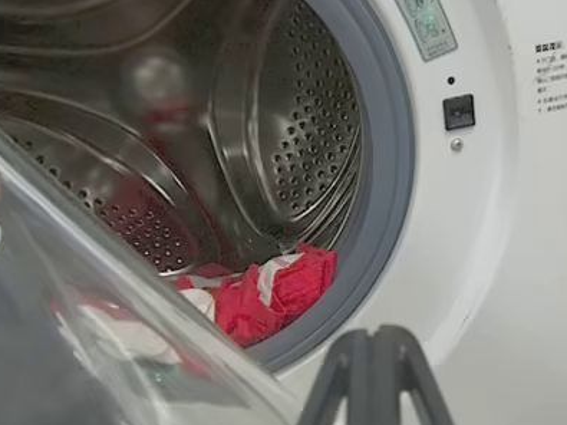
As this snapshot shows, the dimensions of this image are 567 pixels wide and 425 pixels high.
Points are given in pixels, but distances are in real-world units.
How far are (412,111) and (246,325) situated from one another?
0.595 ft

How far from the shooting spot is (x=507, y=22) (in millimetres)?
408

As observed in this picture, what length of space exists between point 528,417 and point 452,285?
13.0 cm

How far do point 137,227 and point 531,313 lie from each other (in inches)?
17.45

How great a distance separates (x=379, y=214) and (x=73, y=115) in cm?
39.6

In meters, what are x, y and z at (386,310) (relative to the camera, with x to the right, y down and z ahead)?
(0.072, 0.069, 0.483)

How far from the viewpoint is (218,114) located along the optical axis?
2.409 ft

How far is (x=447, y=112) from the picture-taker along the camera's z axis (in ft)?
1.443

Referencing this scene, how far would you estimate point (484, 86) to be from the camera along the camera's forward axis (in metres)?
0.436

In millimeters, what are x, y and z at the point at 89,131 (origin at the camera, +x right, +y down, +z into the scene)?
(-190, -80, 742)

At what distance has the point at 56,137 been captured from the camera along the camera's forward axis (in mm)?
732

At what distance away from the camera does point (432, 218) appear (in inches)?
18.33

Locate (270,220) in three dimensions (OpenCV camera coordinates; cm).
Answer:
(-1.2, 1.0, 77.6)

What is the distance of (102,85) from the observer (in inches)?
28.48

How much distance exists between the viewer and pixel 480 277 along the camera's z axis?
47.1 cm

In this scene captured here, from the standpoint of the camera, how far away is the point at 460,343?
47.8 cm
